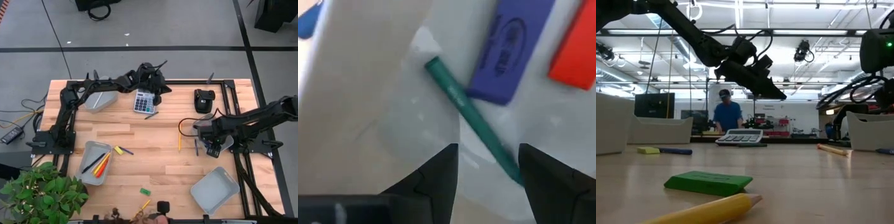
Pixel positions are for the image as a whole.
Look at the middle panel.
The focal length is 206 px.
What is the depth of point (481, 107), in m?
0.107
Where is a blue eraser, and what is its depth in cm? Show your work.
Location: (512, 54)
Edge pixels: (486, 38), (530, 55)
Size in pixels = sqrt((530 - 486)**2 + (55 - 38)**2) = 47 px
True size ~ 2.1 cm
Distance from the camera = focal length * true size / size in pixels = 206 * 2.1 / 47 = 9.2 cm
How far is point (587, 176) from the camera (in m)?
0.070
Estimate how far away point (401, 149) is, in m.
0.121
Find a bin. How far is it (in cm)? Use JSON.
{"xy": [366, 121], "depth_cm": 11.4}
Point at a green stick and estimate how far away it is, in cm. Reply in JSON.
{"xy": [470, 118], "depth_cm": 10.6}
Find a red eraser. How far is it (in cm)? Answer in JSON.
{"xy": [591, 41], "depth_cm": 8.8}
